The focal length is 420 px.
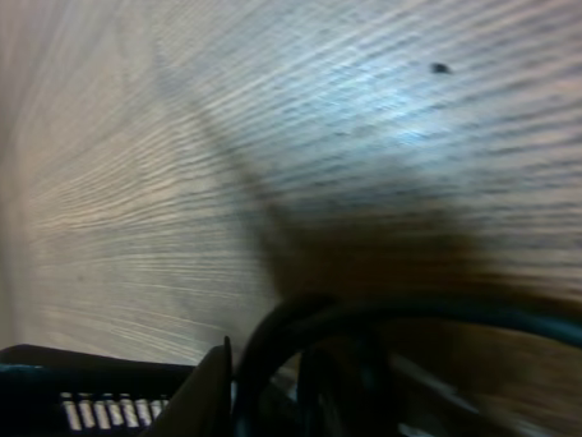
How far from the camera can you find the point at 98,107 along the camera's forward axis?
0.766 ft

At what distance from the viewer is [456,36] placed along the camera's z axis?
0.083 meters

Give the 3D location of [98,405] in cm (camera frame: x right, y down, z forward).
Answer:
(-6.7, 6.5, 14.1)

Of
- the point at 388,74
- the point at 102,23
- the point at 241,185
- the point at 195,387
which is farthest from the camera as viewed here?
the point at 102,23

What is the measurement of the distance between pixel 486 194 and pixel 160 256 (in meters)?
0.156

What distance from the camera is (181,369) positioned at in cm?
14.9

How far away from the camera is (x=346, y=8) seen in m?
0.101

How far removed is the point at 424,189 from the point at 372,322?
3.6cm

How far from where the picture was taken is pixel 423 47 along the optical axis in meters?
0.089

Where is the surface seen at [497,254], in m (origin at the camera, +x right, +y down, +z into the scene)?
(0.041, 0.007, 0.084)

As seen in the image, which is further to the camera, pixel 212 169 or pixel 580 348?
pixel 212 169

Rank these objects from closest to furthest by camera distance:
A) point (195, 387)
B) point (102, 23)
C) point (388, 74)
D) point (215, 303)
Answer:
point (195, 387), point (388, 74), point (215, 303), point (102, 23)

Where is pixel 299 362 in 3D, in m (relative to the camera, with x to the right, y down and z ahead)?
(0.002, 0.043, 0.124)

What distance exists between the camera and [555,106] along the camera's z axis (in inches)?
2.88

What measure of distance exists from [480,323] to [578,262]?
23mm

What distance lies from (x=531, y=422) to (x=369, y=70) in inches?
3.22

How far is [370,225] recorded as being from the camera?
0.105 metres

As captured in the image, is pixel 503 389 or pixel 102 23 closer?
pixel 503 389

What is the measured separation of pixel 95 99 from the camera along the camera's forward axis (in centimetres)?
23.5

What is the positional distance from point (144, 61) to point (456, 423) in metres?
0.180

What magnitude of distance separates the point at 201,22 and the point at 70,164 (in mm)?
194

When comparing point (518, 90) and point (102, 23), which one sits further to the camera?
point (102, 23)

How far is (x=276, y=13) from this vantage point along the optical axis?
11.8 centimetres
